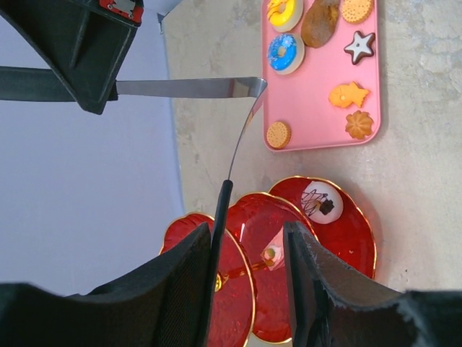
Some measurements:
From where the picture was taken, the yellow pastry at x=347, y=94 is about 47.6 cm away.
The camera sees the round yellow biscuit at x=279, y=130 at a depth of 55.5 cm.
Edge to edge, the yellow pastry at x=347, y=94 spans 5.1 cm.
